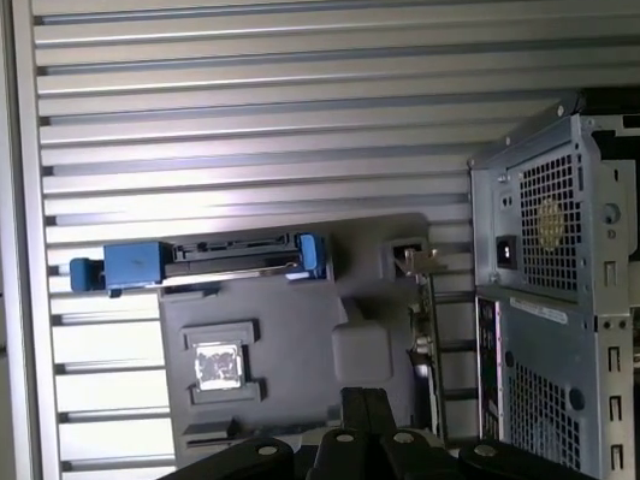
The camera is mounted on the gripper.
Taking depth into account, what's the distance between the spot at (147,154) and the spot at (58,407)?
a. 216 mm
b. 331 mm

a

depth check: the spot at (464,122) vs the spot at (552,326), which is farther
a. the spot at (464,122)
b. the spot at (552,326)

a

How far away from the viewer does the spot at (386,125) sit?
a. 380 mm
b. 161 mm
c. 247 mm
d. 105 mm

a

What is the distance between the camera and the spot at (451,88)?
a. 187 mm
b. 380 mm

b

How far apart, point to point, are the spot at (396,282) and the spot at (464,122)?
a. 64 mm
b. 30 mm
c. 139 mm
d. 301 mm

c

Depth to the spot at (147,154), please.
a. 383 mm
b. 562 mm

a

